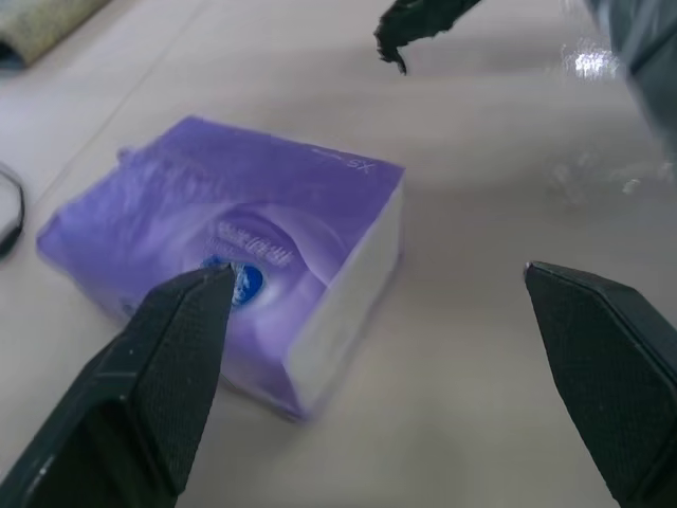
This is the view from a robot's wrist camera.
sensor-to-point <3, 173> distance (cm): 28.0
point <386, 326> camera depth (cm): 17.5
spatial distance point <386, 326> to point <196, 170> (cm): 10.7
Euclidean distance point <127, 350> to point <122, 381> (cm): 0.6
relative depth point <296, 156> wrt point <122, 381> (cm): 12.1
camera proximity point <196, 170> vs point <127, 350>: point <127, 350>
